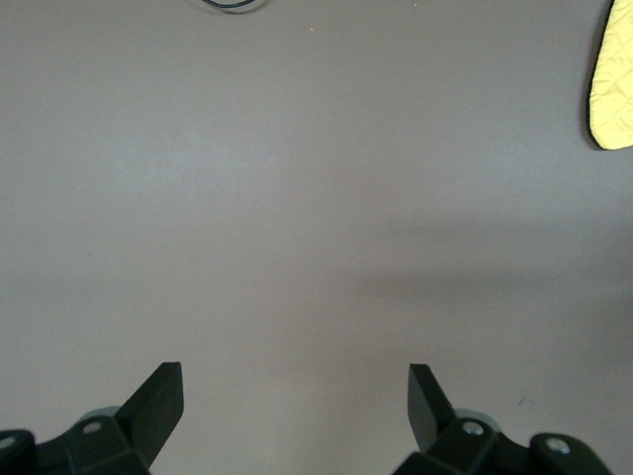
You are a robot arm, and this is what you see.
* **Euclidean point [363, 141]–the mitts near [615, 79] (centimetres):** 37.7
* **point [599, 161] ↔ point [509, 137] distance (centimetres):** 14.7
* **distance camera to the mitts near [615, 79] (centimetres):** 55.7
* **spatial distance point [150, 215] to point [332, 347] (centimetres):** 35.9
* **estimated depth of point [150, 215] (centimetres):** 60.0
